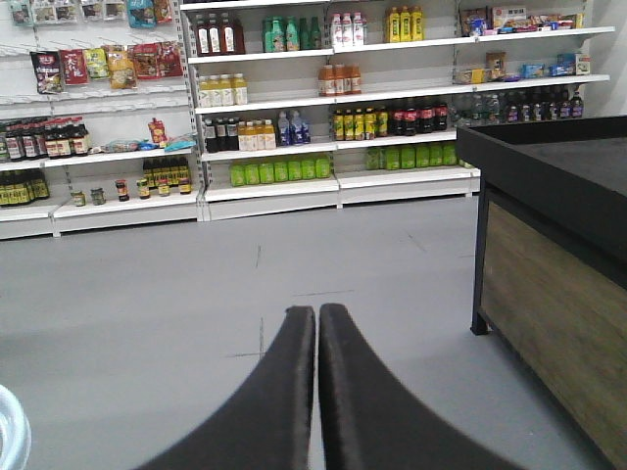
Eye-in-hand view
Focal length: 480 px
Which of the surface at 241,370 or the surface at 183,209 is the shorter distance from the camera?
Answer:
The surface at 241,370.
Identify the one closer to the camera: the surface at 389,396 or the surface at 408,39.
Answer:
The surface at 389,396.
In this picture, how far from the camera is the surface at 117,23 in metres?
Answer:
3.13 m.
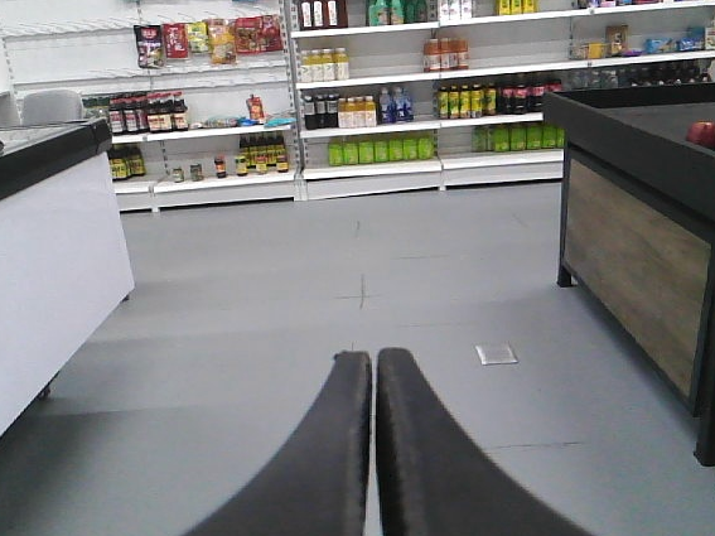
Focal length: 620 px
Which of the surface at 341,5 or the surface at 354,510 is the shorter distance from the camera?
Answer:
The surface at 354,510.
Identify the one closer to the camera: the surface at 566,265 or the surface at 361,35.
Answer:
The surface at 566,265.
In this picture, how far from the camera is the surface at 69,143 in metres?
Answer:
1.56 m.
